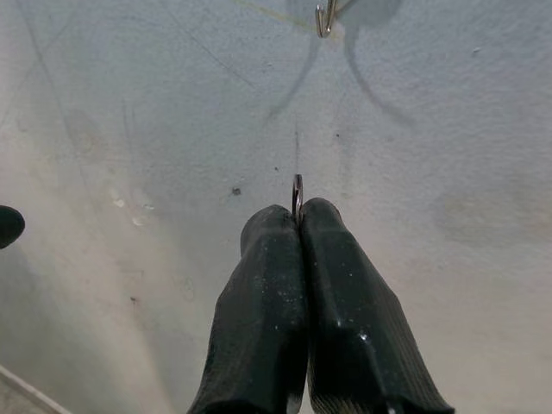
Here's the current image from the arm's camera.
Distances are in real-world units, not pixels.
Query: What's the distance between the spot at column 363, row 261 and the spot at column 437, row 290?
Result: Around 177mm.
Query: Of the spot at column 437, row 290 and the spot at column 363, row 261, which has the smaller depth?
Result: The spot at column 363, row 261.
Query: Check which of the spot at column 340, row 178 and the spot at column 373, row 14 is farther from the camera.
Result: The spot at column 340, row 178.
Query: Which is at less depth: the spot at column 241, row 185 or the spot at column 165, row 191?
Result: The spot at column 241, row 185.
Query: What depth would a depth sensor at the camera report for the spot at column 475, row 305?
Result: Around 210mm.
